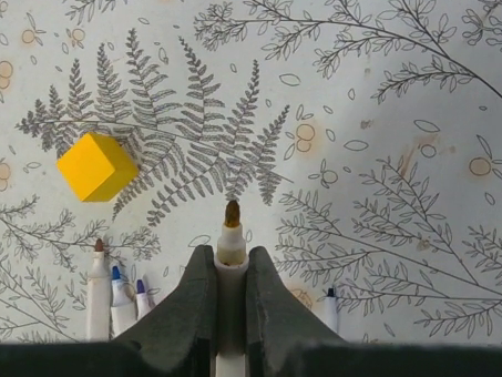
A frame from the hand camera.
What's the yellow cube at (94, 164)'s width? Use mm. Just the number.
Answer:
32
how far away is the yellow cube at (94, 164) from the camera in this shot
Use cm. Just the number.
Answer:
23.5
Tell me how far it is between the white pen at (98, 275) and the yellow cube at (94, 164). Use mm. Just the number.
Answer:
60
